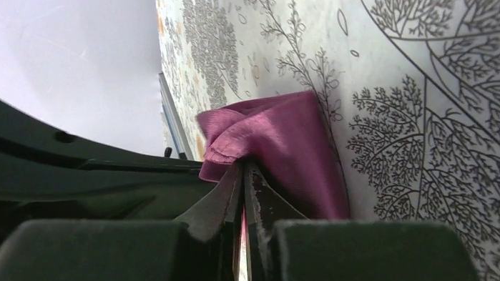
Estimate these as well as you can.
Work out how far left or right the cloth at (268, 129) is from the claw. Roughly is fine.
right 1 centimeter

